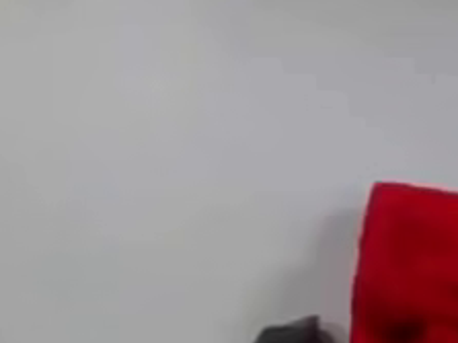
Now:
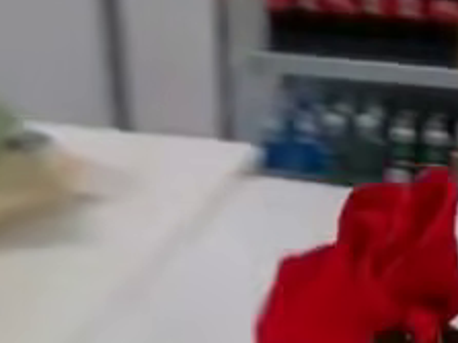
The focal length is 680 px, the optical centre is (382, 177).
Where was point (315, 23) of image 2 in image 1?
out of view
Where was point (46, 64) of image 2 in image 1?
out of view
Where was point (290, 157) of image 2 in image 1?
out of view
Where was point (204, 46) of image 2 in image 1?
out of view
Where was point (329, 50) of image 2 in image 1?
out of view
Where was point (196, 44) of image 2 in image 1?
out of view
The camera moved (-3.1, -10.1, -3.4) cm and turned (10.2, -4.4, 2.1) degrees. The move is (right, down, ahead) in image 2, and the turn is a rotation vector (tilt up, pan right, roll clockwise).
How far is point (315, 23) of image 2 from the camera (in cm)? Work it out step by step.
Match in image 1: out of view, so can't triangulate
Depth ≈ 144.8 cm
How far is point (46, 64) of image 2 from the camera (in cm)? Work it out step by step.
Match in image 1: out of view, so can't triangulate
Depth ≈ 225.2 cm
